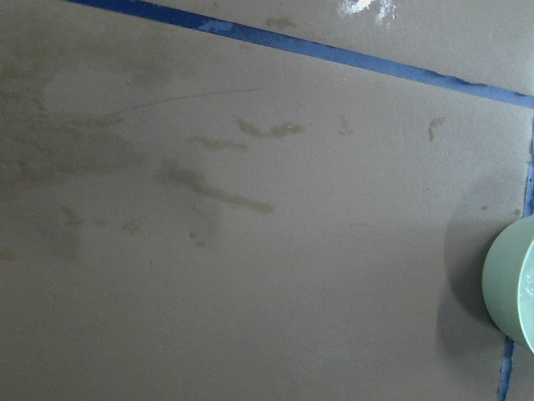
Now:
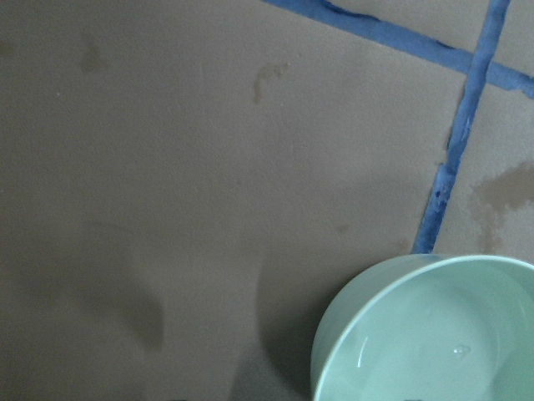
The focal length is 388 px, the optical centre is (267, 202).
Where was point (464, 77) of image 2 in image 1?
[533, 110]
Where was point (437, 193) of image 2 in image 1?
[530, 179]
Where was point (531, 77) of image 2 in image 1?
out of view
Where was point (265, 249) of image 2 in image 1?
[445, 226]
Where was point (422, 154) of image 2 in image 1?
[519, 157]
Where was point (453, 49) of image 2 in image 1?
[525, 96]
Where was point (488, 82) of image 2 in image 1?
out of view
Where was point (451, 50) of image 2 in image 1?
[525, 97]
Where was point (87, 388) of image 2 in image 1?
[358, 329]
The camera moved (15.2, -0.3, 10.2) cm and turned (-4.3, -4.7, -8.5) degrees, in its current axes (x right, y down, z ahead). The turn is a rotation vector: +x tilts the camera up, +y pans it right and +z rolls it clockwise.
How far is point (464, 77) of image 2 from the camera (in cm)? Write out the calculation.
In image 1: (533, 110)
Lens distortion: small
With the camera's turn undone = (533, 110) rotated by (4.3, 4.7, 8.5) degrees = (602, 118)
Disparity in x = 602 - 464 = 138 px
Pixels from centre = 602 - 267 = 335 px
Depth = (focal length * move right - pixels from centre * move ahead) / disparity = (388 * 15.2 - 335 * 10.2) / 138 = (5897.6 - 3417) / 138 = 2480.6 / 138 = 18.0 cm
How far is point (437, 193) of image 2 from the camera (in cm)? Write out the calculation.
In image 1: (530, 179)
Lens distortion: small
With the camera's turn undone = (530, 179) rotated by (4.3, 4.7, 8.5) degrees = (583, 192)
Disparity in x = 583 - 437 = 146 px
Pixels from centre = 583 - 267 = 316 px
Depth = (focal length * move right - pixels from centre * move ahead) / disparity = (388 * 15.2 - 316 * 10.2) / 146 = (5897.6 - 3223.2) / 146 = 2674.4 / 146 = 18.3 cm
